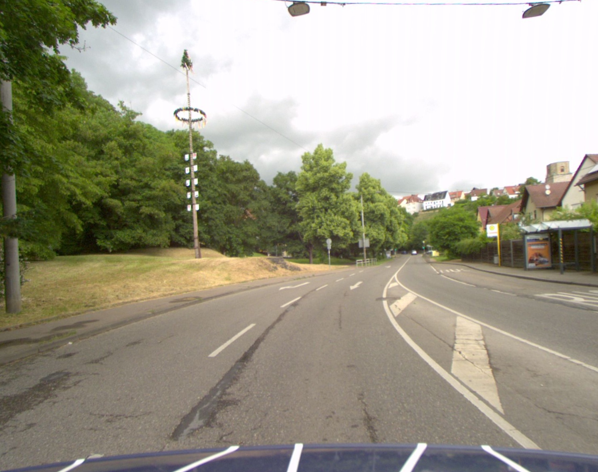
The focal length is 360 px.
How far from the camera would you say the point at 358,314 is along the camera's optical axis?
1033 centimetres

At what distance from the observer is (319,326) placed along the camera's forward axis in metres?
8.75

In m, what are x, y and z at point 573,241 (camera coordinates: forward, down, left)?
(20.25, 0.34, -15.24)

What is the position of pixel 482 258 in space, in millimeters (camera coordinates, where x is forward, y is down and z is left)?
(38074, 2414, -19178)

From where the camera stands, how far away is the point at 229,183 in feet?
201

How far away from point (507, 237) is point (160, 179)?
108 feet

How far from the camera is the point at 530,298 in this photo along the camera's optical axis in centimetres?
1255

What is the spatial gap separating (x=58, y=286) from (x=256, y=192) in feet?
156

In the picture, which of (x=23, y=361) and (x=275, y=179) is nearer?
(x=23, y=361)

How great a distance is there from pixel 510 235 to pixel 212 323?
27.2 meters

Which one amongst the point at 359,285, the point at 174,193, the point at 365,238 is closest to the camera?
the point at 359,285

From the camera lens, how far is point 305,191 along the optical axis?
1857 inches

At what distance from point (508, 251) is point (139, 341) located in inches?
1095

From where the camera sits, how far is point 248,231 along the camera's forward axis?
5994 centimetres

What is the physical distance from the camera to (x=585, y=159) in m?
40.0

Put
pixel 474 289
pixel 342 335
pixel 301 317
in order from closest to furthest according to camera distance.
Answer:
pixel 342 335 → pixel 301 317 → pixel 474 289

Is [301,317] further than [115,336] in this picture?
Yes

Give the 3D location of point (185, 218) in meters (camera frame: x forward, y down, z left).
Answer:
(51.98, -2.34, 16.16)

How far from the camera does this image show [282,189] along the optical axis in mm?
69504

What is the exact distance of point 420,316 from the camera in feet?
31.3

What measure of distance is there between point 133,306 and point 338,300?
7.41 m

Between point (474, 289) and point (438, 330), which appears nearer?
point (438, 330)

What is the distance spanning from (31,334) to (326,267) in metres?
33.7
